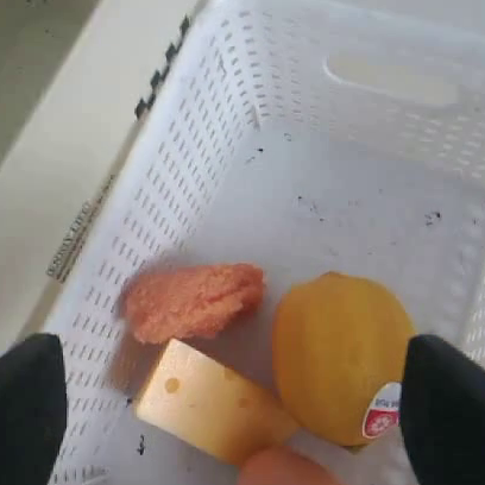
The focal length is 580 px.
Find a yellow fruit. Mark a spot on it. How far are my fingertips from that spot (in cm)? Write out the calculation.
Where the fingertips would meet: pixel (229, 368), depth ≈ 12.0 cm
Yellow fruit: pixel (344, 331), depth ≈ 21.1 cm
Ahead = object depth - fingertip depth = 21.1 - 12.0 = 9.1 cm
Right of the fingertips ≈ 4.1 cm
Down from the fingertips ≈ 1.0 cm
Distance = √(ahead² + right² + down²) = √(9.1² + 4.1² + 1.0²) = 10.0 cm
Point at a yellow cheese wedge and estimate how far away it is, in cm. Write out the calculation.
Position in the image: (193, 397)
Edge pixels: (198, 447), (238, 374)
Span in the image = √((238 - 198)² + (447 - 374)²) = 83 px
Real span ≈ 3.1 cm
Depth = focal length · real span / span in the image = 580 · 3.1 / 83 = 21.7 cm
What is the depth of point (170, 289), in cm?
22.6
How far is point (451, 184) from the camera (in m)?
0.276
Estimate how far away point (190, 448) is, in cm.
25.7
